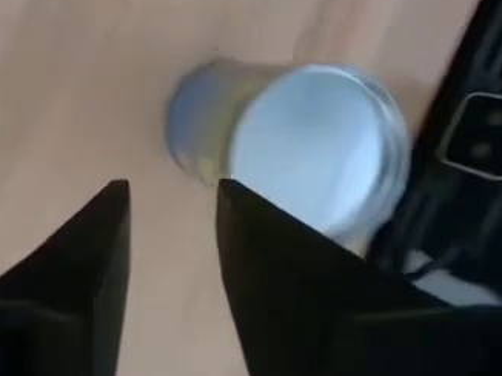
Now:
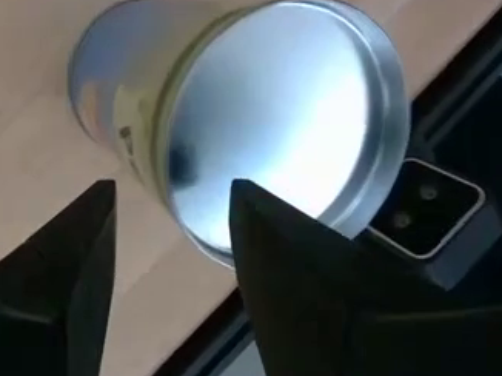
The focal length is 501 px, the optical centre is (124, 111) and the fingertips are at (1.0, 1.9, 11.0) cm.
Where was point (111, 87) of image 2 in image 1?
[195, 154]
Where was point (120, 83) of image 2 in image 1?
[197, 147]
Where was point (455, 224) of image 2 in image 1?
out of view
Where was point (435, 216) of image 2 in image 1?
out of view
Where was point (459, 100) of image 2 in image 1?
out of view
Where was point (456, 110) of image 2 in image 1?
out of view
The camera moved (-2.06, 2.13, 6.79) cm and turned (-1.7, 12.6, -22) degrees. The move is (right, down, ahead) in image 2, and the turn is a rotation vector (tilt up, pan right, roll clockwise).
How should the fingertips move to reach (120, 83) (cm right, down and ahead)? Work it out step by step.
Match in image 1: (197, 147)
Lens distortion: small
Corrected for the turn = (197, 147) rotated by (1.7, -12.6, 22) degrees = (73, 136)
Disparity in y = 136 - 83 = 53 px
Pixels from centre = 136 - 111 = 25 px
Depth = (focal length * move down - pixels from centre * move ahead) / disparity = (501 * 2.13 - 25 * 6.79) / 53 = (1067.13 - 169.75) / 53 = 897.38 / 53 = 16.9 cm
Right of the camera = (x - centre x) * depth / focal length = (120 - 124) * 16.9 / 501 = -0.1 cm
Down from the camera = (y - centre y) * depth / focal length = (83 - 111) * 16.9 / 501 = -0.9 cm
Offset = (right, down, depth) - fingertips = (-0.1, -0.9, 16.9) - (1.0, 1.9, 11.0) = (-1.1, -2.8, 5.9) cm
If I closed now, would that point be between the fingertips? no
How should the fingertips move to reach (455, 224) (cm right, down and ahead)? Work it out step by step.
Match in image 1: out of view, so can't triangulate
Estimated depth ~ 21.2 cm
Right of the camera ~ 14.2 cm
Down from the camera ~ 4.8 cm
Offset = (right, down, depth) - fingertips = (14.2, 4.8, 21.2) - (1.0, 1.9, 11.0) = (13.2, 2.9, 10.2) cm
If I closed now, would that point be between the fingertips? no
